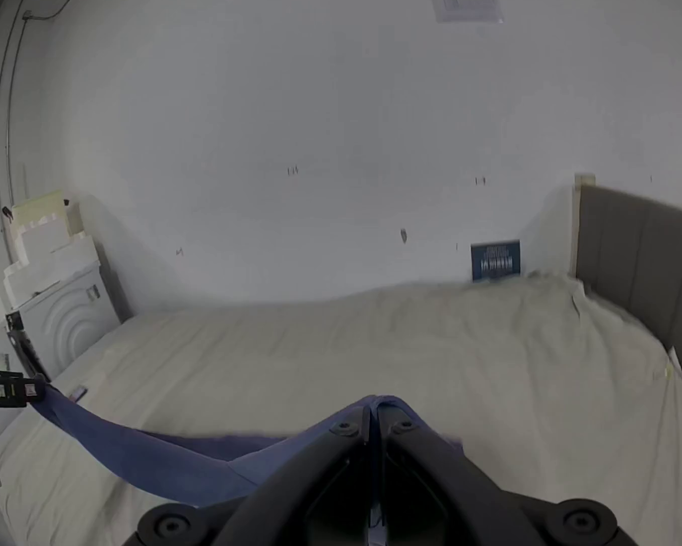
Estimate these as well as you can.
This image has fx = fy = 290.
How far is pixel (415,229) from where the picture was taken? 919 millimeters
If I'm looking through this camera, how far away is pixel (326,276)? 1054 millimeters
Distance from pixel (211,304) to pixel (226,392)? 738 millimeters
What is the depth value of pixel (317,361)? 650 millimeters
